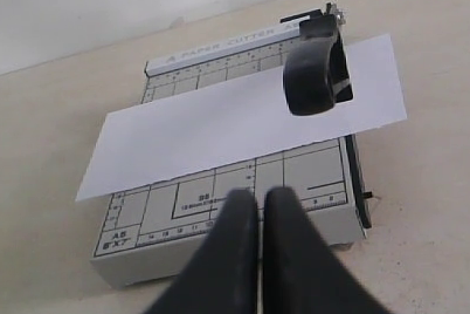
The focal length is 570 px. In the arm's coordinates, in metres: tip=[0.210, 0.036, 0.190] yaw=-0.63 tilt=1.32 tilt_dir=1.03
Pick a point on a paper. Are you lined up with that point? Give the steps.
Paper: at (236, 120)
Spot straight below the gripper: below the picture
Error right in the picture ≈ -0.078 m
Error up in the picture ≈ 0.262 m
Picture right, in the arm's axes = (cos(yaw), sin(yaw)) = (cos(-0.63), sin(-0.63)) = (0.808, -0.589)
Picture up, in the arm's axes = (-sin(yaw), cos(yaw)) = (0.589, 0.808)
Move = error right * picture right + error up * picture up = -0.078 * (0.808, -0.589) + 0.262 * (0.589, 0.808) = (0.091, 0.258) m
New position = tip + move = (0.210, 0.036) + (0.091, 0.258) = (0.301, 0.294) m
Distance to move = sqrt(0.091^2 + 0.258^2) = 0.274 m
Lined up (within 0.02 m)? 0.274 >= 0.02, so no
